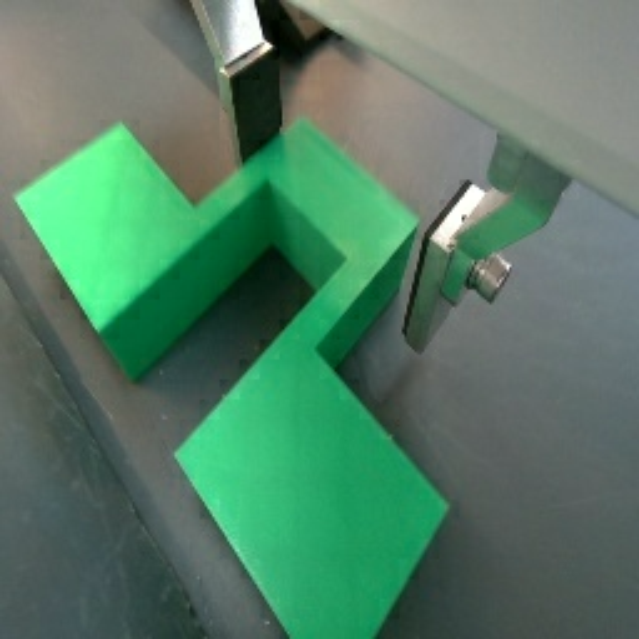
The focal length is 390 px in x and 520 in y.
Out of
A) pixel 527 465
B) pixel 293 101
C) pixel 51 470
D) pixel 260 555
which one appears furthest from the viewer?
pixel 293 101

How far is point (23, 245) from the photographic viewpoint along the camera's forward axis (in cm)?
17.1

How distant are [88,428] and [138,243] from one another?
0.05 m

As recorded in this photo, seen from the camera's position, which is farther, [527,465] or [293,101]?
[293,101]

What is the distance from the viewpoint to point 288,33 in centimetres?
22.4

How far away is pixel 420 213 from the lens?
0.597ft

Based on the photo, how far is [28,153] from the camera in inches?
7.62

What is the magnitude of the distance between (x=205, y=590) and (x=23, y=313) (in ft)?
0.34

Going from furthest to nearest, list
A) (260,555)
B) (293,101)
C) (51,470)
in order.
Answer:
(293,101)
(51,470)
(260,555)

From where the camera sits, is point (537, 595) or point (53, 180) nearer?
point (537, 595)

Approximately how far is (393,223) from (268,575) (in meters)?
0.09

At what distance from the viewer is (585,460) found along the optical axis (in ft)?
0.45

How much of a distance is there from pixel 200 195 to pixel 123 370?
71 millimetres

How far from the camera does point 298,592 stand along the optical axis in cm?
9.3

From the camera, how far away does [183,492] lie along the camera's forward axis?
131 millimetres

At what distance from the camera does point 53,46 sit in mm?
229

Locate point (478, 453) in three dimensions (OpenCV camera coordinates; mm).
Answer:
(59, 36, 138)

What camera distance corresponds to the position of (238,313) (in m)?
0.16

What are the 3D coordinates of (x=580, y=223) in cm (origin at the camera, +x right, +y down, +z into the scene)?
(12.6, -3.4, 18.1)

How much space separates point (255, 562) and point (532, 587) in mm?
90

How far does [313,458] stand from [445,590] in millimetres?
56

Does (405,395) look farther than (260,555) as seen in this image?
Yes

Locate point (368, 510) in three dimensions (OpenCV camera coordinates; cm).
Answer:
(1.4, 3.7, 10.1)
